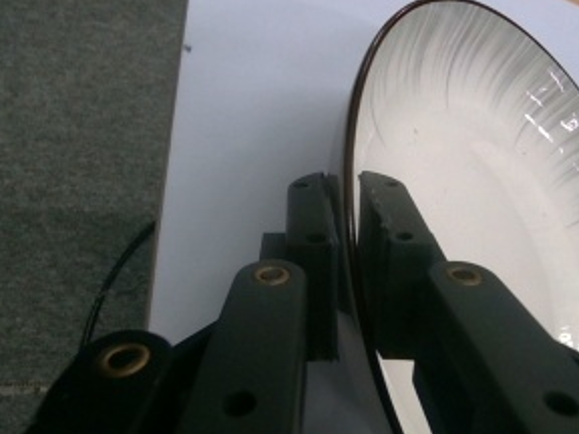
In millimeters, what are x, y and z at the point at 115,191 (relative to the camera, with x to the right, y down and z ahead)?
(-315, -46, 812)

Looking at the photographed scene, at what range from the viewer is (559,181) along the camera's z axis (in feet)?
0.624

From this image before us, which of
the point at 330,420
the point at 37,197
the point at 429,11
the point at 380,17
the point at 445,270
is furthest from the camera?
the point at 37,197

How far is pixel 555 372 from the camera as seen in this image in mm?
53

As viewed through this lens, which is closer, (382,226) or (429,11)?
(382,226)

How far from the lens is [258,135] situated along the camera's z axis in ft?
0.530

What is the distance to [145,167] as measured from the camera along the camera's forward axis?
0.847 meters

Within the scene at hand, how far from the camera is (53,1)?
0.894 metres

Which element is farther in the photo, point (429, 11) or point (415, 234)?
point (429, 11)

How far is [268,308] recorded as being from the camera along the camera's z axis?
68 millimetres

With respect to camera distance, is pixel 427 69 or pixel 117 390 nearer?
pixel 117 390

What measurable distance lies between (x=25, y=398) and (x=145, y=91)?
584mm

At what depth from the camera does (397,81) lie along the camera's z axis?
0.554 feet

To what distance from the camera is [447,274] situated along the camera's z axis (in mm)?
75

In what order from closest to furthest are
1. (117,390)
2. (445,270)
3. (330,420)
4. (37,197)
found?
(117,390)
(445,270)
(330,420)
(37,197)

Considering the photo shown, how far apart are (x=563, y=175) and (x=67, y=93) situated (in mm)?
870

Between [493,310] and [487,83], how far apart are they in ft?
0.494

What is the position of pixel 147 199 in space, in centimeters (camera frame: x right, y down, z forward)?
(-26.3, -3.2, 83.0)

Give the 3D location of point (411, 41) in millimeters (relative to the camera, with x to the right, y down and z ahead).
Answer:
(46, -67, 163)

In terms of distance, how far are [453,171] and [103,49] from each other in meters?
0.897

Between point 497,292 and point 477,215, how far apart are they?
12.0 cm

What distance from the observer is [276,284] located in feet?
0.244

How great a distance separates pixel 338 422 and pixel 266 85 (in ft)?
0.401
